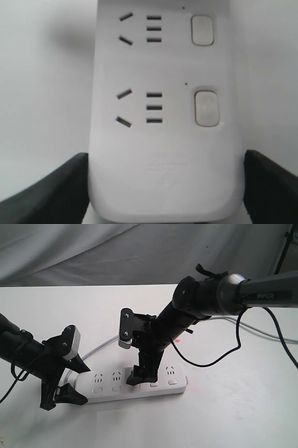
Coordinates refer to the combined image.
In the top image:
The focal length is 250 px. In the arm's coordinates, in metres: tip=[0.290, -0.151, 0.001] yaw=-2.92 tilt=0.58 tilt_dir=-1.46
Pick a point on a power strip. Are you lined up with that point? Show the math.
Power strip: at (165, 175)
Where the gripper would land: (167, 180)
Error right in the picture ≈ -0.002 m
Error up in the picture ≈ 0.003 m
Picture right, in the arm's axes = (cos(yaw), sin(yaw)) = (cos(-2.92), sin(-2.92)) = (-0.976, -0.220)
Picture up, in the arm's axes = (-sin(yaw), cos(yaw)) = (0.220, -0.976)
Move = error right · picture right + error up · picture up = -0.002 · (-0.976, -0.220) + 0.003 · (0.220, -0.976) = (0.003, -0.002) m
Target = tip + move = (0.290, -0.151) + (0.003, -0.002) = (0.293, -0.153) m
Distance to move = √(0.003² + (-0.002)²) = 0.004 m
Lined up (within 0.02 m)? 0.004 < 0.02, so yes
